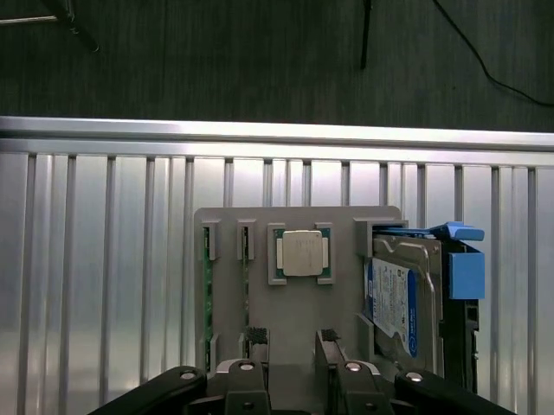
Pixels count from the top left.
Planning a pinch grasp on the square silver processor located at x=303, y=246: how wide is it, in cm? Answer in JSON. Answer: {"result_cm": 4}
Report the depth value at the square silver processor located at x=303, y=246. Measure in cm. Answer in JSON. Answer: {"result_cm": 33}
